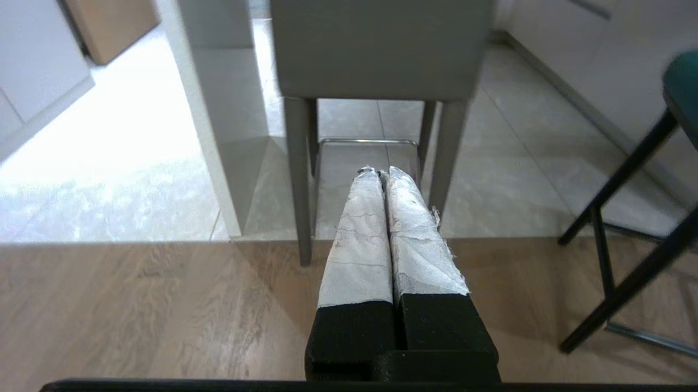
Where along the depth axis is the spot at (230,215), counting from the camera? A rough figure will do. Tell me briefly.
Maybe 103 centimetres.
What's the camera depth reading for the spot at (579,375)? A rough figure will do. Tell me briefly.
Estimated at 80 centimetres.
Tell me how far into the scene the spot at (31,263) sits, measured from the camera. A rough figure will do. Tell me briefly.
It's roughly 101 centimetres from the lens.
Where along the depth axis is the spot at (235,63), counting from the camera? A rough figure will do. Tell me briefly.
It's about 104 centimetres away.
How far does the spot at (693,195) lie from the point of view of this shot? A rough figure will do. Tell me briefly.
The depth is 117 centimetres.
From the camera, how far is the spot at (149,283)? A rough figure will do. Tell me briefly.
97 centimetres, roughly.
